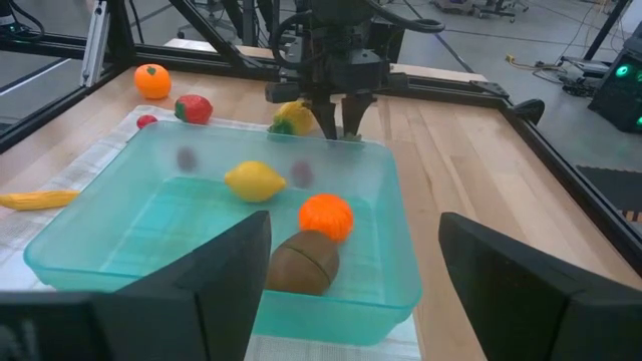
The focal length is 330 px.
**Question:** With respect to the gripper, is the lemon @ (x=254, y=182) located on the left or on the right?
**Answer:** left

**Question:** Given the gripper's current pointing direction, how far ahead of the fingertips is the lemon @ (x=254, y=182)? [millimetres]
**Answer:** 210

